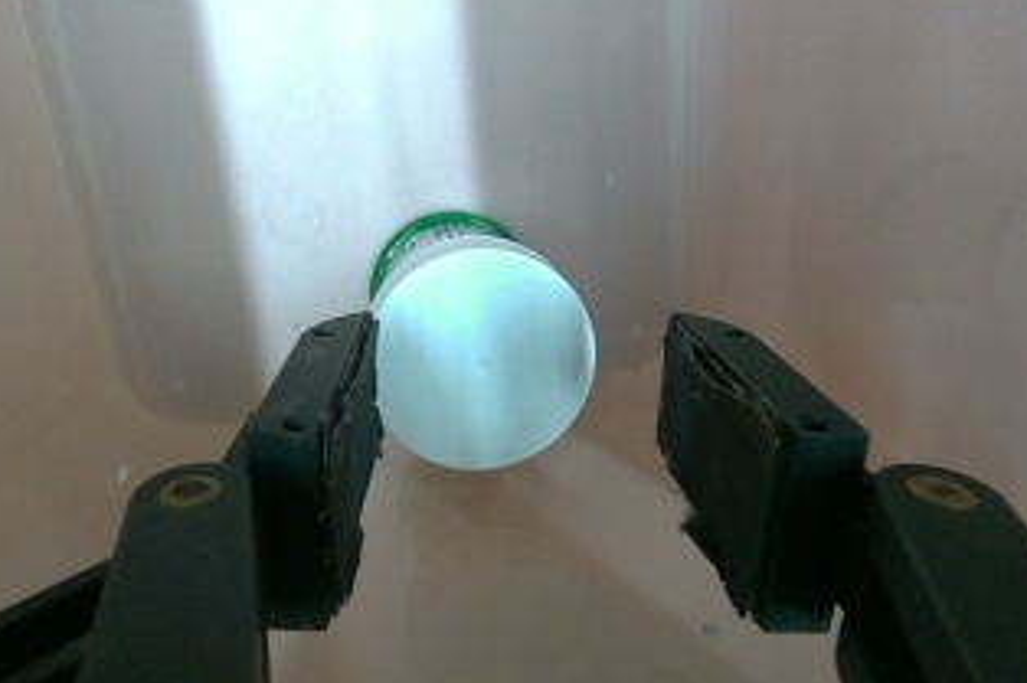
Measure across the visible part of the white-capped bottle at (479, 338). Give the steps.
Actual span ≈ 2.9 cm
Endpoints: (377, 345), (592, 331)
Span in the image = sqrt((592 - 377)^2 + (345 - 331)^2) = 215 px
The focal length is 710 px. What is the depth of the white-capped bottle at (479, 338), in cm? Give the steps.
Depth = focal length * actual span / span in the image = 710 * 2.9 / 215 = 9.6 cm
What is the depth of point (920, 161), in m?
0.18
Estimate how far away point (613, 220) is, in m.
0.17
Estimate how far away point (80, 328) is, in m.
0.17
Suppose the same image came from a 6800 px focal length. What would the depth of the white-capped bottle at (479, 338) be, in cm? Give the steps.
Depth = focal length * actual span / span in the image = 6800 * 2.9 / 215 = 91.7 cm
